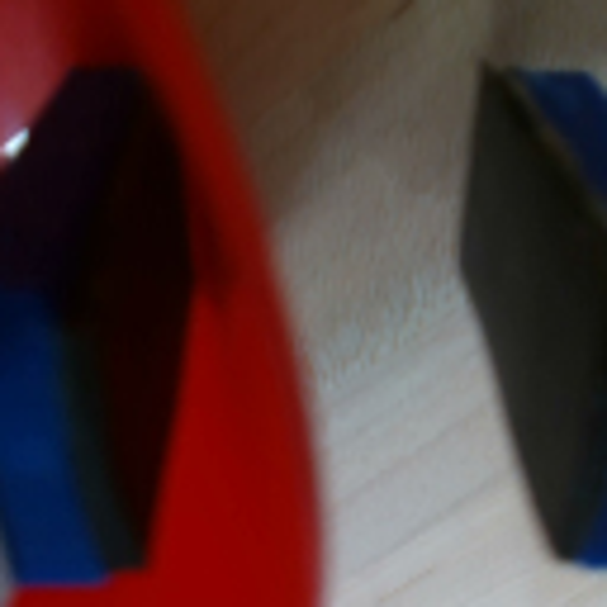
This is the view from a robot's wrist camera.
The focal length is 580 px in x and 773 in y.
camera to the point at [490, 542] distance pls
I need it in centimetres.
12.0 centimetres.
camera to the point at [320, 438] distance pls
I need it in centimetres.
10.2 centimetres.
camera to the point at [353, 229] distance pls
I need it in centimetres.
8.1 centimetres.
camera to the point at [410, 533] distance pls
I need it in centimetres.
11.7 centimetres.
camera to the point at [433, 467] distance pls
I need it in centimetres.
10.8 centimetres.
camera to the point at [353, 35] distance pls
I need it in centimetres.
6.9 centimetres.
